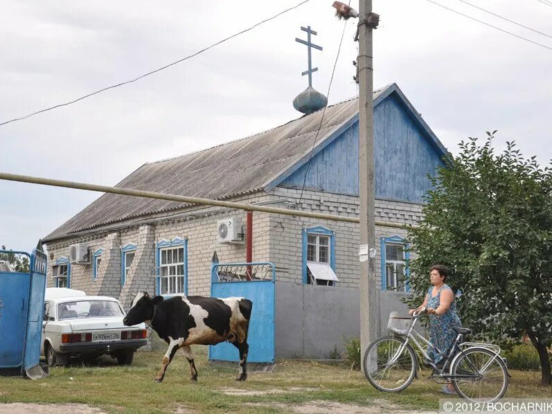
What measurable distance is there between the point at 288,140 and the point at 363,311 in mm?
11345

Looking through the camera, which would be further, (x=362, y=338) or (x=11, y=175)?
(x=11, y=175)

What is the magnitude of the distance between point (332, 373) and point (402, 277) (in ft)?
7.37

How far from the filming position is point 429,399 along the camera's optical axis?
33.2 ft

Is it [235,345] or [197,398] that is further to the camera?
[235,345]

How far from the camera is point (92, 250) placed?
2709 cm

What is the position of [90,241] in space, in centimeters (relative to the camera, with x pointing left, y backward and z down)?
(653, -2743, 121)

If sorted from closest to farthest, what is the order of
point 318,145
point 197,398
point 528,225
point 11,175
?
point 197,398 → point 528,225 → point 11,175 → point 318,145

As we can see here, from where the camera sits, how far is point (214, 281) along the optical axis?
1583 cm

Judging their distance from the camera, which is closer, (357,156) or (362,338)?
(362,338)

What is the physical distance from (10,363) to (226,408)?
519 cm

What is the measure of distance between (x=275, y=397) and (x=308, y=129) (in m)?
14.0

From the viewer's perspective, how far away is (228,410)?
900 cm

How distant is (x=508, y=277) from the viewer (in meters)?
12.2

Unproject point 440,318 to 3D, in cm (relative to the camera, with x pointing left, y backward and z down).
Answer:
(-226, -1078, 152)

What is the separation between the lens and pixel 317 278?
20.2 metres

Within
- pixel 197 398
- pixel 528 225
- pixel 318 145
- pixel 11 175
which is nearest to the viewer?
pixel 197 398

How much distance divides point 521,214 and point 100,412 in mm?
7291

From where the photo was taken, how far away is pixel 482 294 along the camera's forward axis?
40.5ft

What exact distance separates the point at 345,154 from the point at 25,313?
11.0 metres

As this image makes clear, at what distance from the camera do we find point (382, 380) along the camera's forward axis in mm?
10559

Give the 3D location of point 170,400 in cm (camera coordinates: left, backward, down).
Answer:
(127, -945, 234)

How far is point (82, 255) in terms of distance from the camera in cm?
2705
